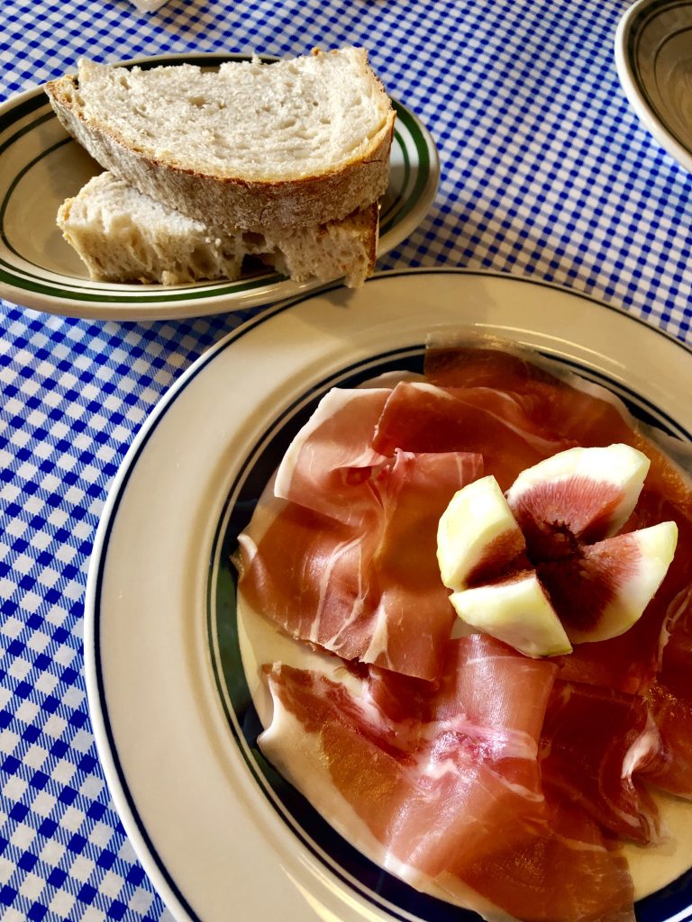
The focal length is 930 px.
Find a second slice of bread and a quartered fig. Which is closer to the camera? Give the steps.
Second slice of bread: pixel (240, 137), depth ≈ 35.0 cm
Quartered fig: pixel (555, 551), depth ≈ 29.7 cm
Depths: 29.7 < 35.0
Answer: quartered fig
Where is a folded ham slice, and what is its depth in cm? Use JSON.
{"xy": [359, 558], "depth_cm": 30.2}
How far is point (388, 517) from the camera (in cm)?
30.9
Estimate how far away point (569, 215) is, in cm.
41.9
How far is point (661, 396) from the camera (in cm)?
34.6
